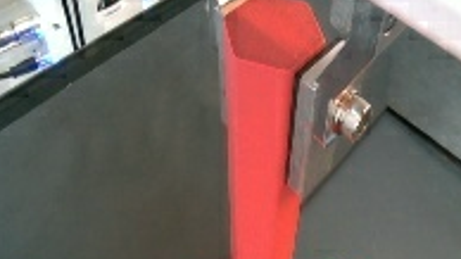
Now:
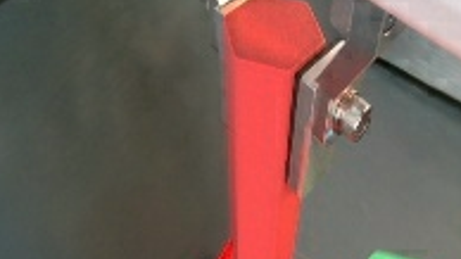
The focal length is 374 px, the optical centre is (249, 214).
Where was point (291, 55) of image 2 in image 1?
moved
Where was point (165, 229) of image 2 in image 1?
[202, 225]
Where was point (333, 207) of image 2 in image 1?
[346, 244]
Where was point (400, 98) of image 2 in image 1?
[427, 164]
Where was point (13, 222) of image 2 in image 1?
[100, 193]
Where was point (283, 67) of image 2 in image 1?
moved
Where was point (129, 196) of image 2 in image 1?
[179, 195]
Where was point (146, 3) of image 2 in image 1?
[210, 60]
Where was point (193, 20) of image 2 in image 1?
hidden
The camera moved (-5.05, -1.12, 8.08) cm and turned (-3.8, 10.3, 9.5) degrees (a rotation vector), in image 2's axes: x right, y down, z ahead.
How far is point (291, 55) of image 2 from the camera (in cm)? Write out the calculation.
Match in image 1: it moved, so can't triangulate
Estimated depth ≈ 11.2 cm
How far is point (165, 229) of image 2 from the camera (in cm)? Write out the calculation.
Match in image 1: (202, 225)
Lens distortion: small
Corrected for the turn = (202, 225) rotated by (3.8, -10.3, -9.5) degrees = (132, 214)
Disparity in x = 132 - 165 = -33 px
Pixels from centre = 132 - 249 = -117 px
Depth = (focal length * move right - pixels from centre * move ahead) / disparity = (374 * (-5.05) - (-117) * 8.08) / (-33) = (-1888.7 - (-945.36)) / (-33) = -943.34 / (-33) = 28.6 cm
